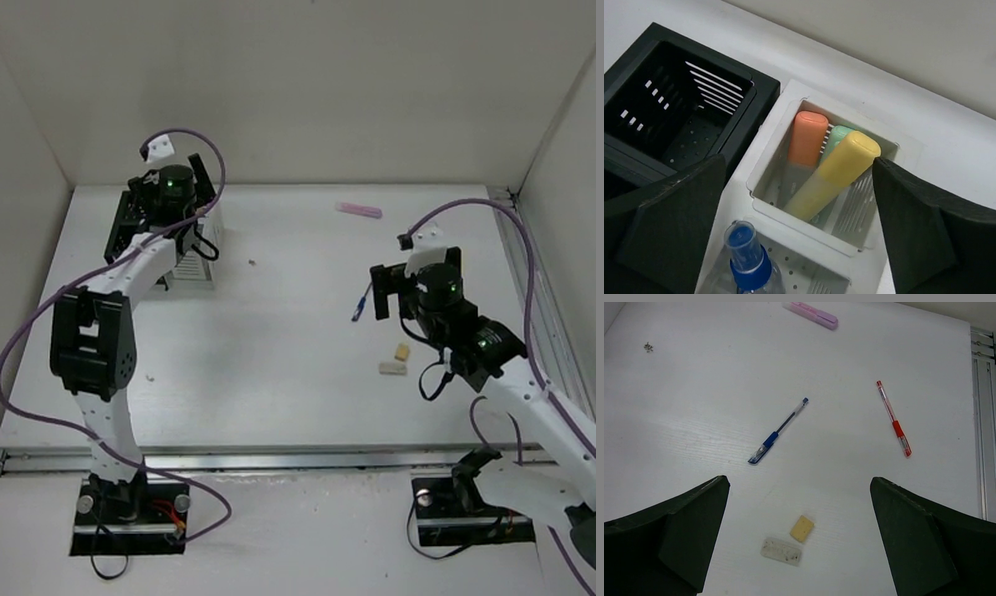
Q: Determine if the blue-capped marker at [748, 255] is positioned left of the end effector. Write 1 for yes and 0 for no.
A: 1
Q: In the direction the gripper is pointing, how far off is the orange-capped at [809, 138]? A rough figure will do.
A: 4 cm
